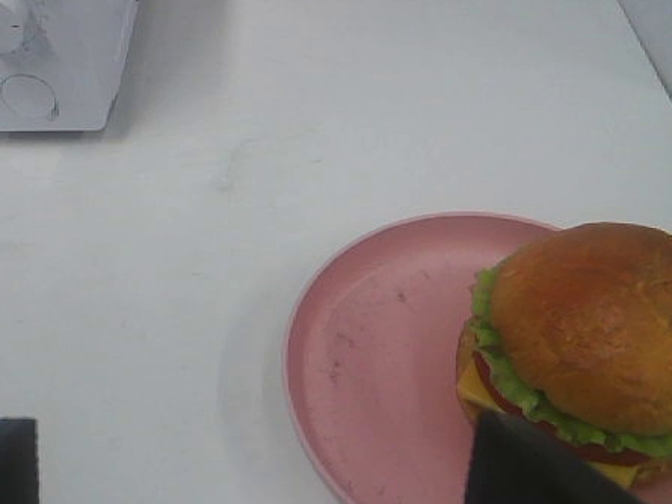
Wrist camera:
**Question:** displacement to the round button seen at (26, 92), fingertip origin, gripper axes
I need it in cm. Answer in JSON. Count right and up and forward as positive.
**Answer:** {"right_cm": -14.1, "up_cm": 0.5, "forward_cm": 41.2}

**Question:** From where this photo was taken, how far away is the burger in cm? Answer in JSON.
**Answer:** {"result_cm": 30.1}

**Question:** Move the jaws to point at the microwave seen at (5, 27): how far each way in cm? Answer in JSON. Use signs: + is right and up.
**Answer:** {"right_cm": -13.7, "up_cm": 4.8}

